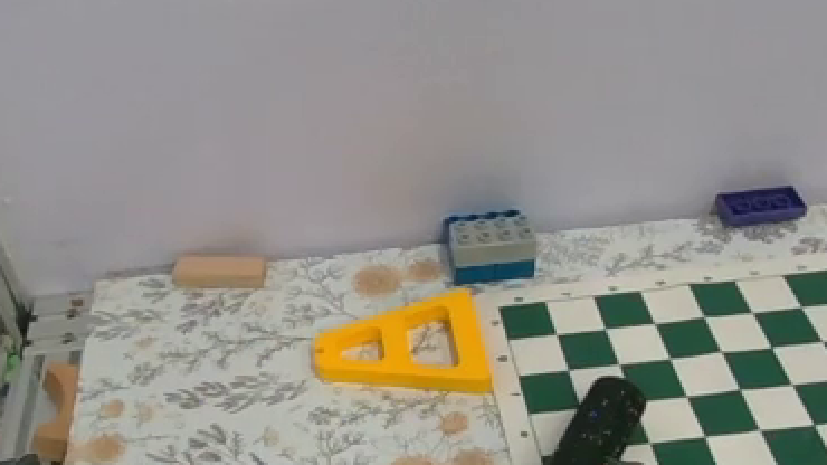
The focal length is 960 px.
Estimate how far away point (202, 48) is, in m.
0.677
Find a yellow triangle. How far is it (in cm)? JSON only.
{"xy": [381, 329], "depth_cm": 72.6}
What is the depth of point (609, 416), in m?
0.620
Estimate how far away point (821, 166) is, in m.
0.783
